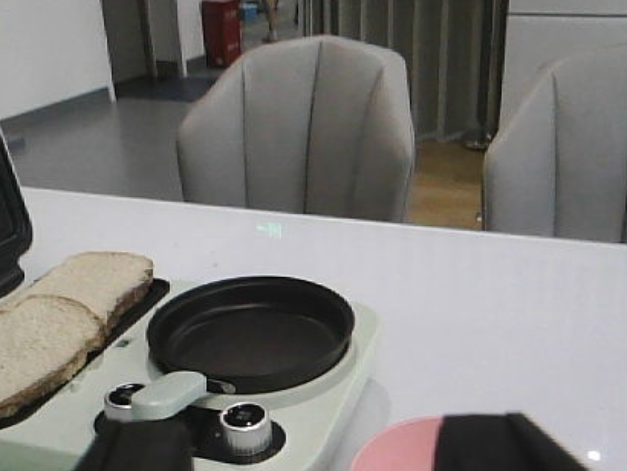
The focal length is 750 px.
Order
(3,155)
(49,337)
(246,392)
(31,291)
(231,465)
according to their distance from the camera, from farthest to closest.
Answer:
1. (3,155)
2. (31,291)
3. (49,337)
4. (246,392)
5. (231,465)

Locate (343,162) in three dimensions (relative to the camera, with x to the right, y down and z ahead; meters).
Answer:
(0.057, -0.139, 1.447)

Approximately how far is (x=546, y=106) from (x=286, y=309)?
2.717 ft

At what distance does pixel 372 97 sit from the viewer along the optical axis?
140.1cm

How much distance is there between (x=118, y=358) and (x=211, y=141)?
0.934m

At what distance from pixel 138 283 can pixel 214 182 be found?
83.1 centimetres

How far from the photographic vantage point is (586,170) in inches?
51.70

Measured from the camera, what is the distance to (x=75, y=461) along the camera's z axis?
47.9 centimetres

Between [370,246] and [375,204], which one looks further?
[375,204]

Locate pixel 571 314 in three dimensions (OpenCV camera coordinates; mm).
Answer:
(255, 78, 743)

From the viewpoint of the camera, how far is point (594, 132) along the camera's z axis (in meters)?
1.307

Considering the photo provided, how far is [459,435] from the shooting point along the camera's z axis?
109mm

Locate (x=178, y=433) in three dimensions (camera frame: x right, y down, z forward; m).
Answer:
(-0.020, 0.029, 0.107)

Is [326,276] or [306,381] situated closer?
[306,381]

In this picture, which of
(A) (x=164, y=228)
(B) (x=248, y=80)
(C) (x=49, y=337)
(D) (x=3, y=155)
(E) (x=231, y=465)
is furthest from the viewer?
(B) (x=248, y=80)

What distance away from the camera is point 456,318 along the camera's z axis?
0.741 metres

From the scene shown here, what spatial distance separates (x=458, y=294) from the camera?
2.593 feet

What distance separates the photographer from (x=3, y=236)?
2.350 feet

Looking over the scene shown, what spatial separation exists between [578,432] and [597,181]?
83.6cm

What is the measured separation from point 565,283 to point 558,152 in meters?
0.563

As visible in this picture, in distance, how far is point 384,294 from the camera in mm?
797

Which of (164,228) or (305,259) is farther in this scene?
(164,228)

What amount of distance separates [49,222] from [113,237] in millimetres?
121
